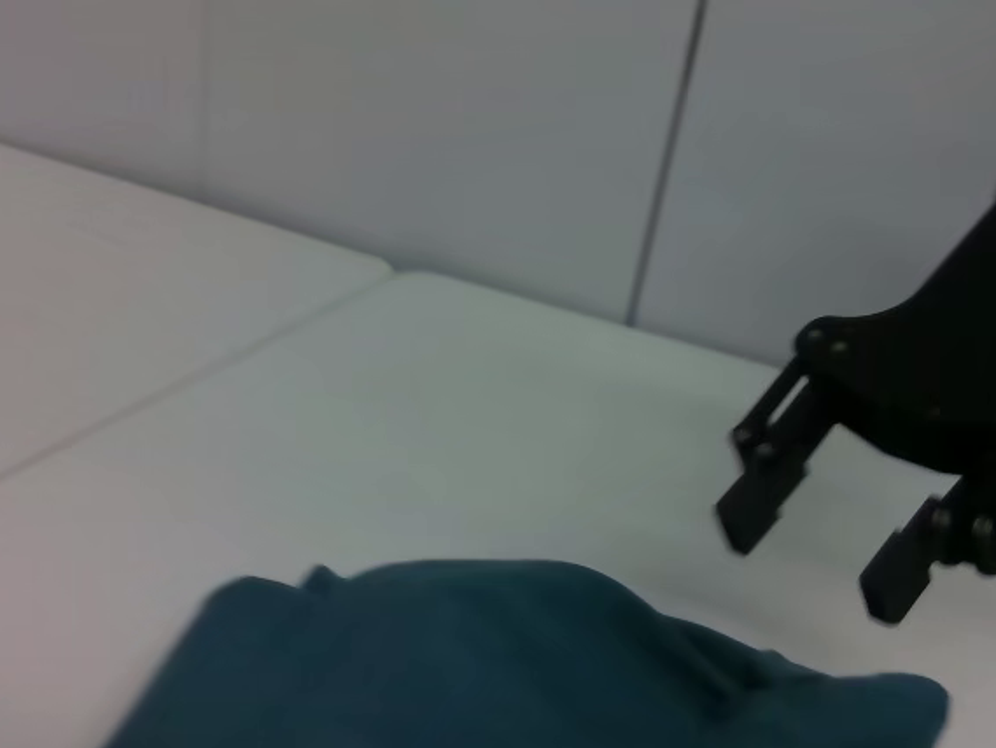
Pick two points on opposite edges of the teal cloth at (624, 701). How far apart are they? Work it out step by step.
Real size ≈ 29.8 cm
Endpoints: (140, 701), (946, 701)
Size in the image = 946 - 140 = 806 px
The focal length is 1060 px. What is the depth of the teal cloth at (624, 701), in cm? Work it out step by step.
Depth = focal length * real size / size in the image = 1060 * 29.8 / 806 = 39.2 cm
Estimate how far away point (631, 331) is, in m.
0.764
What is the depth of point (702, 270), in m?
0.745
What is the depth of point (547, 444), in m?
0.594
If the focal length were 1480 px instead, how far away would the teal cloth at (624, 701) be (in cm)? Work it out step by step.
Depth = focal length * real size / size in the image = 1480 * 29.8 / 806 = 54.7 cm
